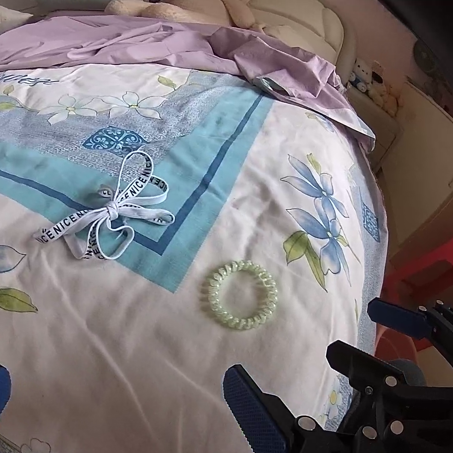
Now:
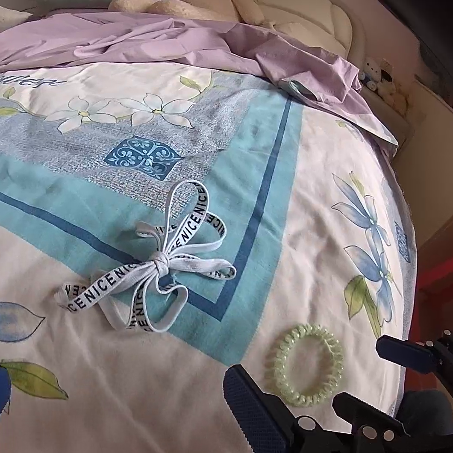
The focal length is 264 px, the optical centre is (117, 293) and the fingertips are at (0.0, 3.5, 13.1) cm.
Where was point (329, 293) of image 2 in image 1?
[267, 242]
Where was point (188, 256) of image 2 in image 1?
[134, 205]
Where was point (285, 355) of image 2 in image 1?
[218, 284]
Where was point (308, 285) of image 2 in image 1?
[246, 235]
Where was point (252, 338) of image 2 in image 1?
[188, 269]
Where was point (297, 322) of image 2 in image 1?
[230, 259]
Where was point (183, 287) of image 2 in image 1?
[129, 227]
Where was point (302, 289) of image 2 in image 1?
[239, 237]
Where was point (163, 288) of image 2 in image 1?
[112, 228]
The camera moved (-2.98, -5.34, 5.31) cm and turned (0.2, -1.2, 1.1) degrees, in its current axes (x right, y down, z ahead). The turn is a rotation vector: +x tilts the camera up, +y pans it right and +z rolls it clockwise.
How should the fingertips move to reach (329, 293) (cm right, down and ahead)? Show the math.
Match in image 1: (267, 242)
Lens distortion: too large to triangulate
Depth by eye ≈ 17.5 cm
Right of the camera ≈ 18.5 cm
Down from the camera ≈ 0.1 cm
From the fingertips = (right, down, depth) − fingertips = (18.5, 0.1, 17.5) − (0.0, 3.5, 13.1) = (18.5, -3.4, 4.4) cm
Between the fingers? no
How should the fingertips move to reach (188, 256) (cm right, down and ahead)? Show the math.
Match in image 1: (134, 205)
Lens distortion: small
Without the rotation = (134, 205) rotated by (-0.2, 1.2, -1.1) degrees = (138, 206)
Disparity in x = 138 − 188 = -50 px
Pixels from centre = 138 − 117 = 21 px
Depth = (focal length × move right − pixels from centre × move ahead) / disparity = (264 × (-2.98) − 21 × 5.31) / (-50) = (-786.72 − 111.51) / (-50) = -898.23 / (-50) = 18.0 cm
Right of the camera ≈ 5.0 cm
Down from the camera ≈ -2.6 cm
From the fingertips = (right, down, depth) − fingertips = (5.0, -2.6, 18.0) − (0.0, 3.5, 13.1) = (5.0, -6.1, 4.9) cm
Between the fingers? no
